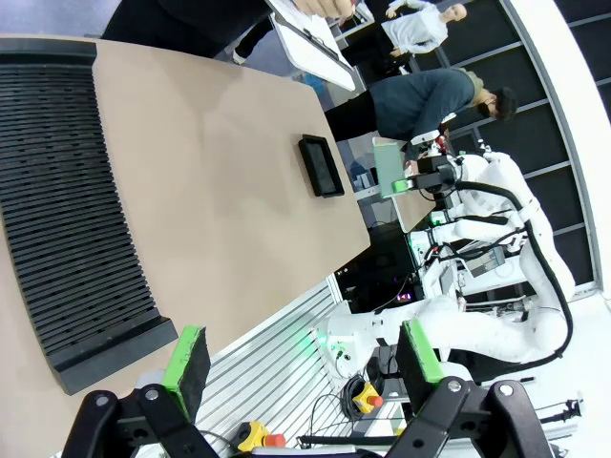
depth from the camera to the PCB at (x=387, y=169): 801 millimeters
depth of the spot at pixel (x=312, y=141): 995 millimeters
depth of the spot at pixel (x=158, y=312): 444 millimeters
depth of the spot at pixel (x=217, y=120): 695 millimeters
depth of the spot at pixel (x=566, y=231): 3765 millimeters
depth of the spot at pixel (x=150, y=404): 92 millimeters
